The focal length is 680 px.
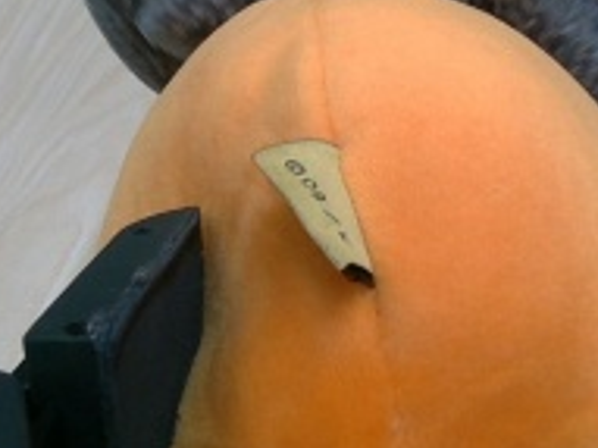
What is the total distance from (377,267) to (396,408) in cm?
1.6

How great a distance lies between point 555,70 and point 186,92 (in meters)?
0.05

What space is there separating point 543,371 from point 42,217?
0.672 ft

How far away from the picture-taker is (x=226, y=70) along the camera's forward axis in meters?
0.10

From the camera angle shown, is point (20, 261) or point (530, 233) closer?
point (530, 233)

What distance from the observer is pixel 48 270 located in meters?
0.23

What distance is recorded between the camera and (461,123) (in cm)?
8.3

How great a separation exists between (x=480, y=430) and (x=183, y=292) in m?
0.04

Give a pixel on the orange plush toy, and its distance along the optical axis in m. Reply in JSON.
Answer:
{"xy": [405, 224], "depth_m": 0.079}

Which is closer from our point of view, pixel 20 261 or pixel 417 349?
pixel 417 349

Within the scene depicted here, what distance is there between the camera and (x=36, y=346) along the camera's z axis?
6.7 cm

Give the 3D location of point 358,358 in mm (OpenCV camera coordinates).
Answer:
(7, 15, 78)

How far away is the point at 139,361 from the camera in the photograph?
7.3 cm

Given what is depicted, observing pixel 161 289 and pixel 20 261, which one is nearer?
pixel 161 289

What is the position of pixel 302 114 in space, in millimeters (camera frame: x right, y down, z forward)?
(1, -14, 86)

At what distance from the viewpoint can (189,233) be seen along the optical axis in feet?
0.29

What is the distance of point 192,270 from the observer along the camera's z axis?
89 millimetres

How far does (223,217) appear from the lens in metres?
0.09
